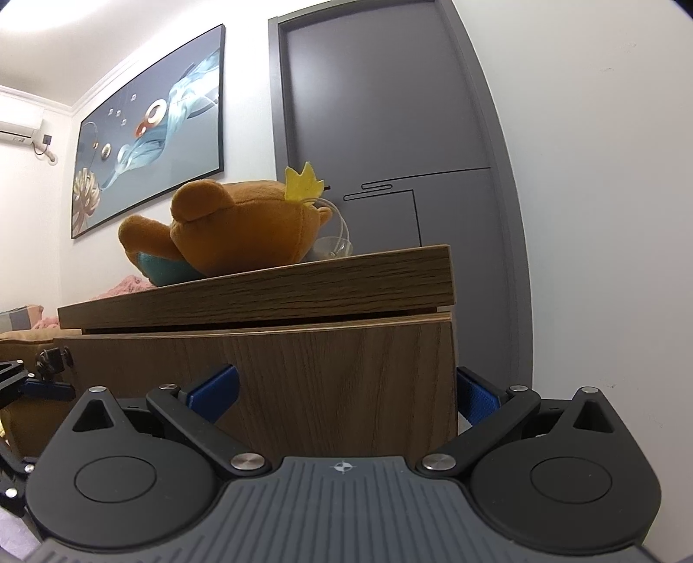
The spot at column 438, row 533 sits 3.8 centimeters from the camera.
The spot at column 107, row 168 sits 155.2 centimeters from the camera.
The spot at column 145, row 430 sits 7.9 centimeters from the camera.
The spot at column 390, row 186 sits 121.2 centimeters from the camera.
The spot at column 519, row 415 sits 7.3 centimeters from the camera.
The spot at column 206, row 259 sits 21.1 centimeters from the camera.
